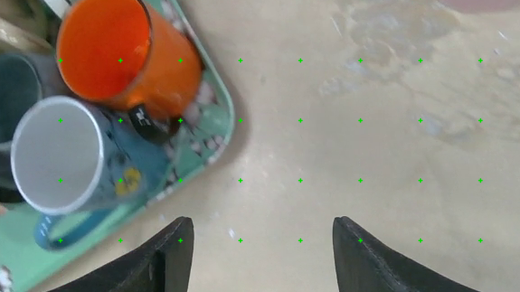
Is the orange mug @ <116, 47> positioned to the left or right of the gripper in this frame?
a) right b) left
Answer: b)
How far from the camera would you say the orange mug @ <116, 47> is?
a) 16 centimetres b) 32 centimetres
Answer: b)
